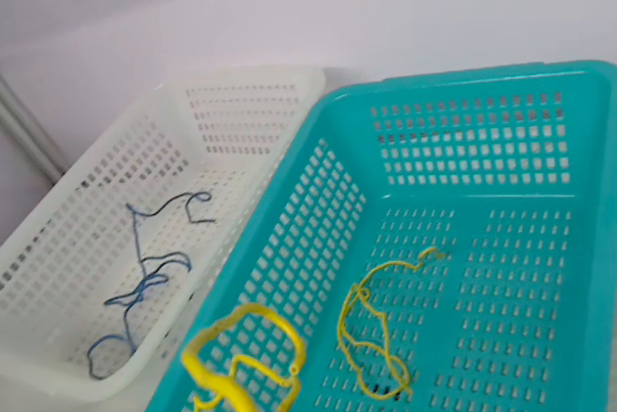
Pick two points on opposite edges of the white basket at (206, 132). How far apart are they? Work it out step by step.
Real span ≈ 35.3 cm
Edge pixels: (12, 378), (274, 68)
Span in pixels = √((274 − 12)² + (378 − 68)²) = 406 px
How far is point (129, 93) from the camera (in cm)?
73.9
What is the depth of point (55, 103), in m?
0.787
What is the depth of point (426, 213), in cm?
54.7
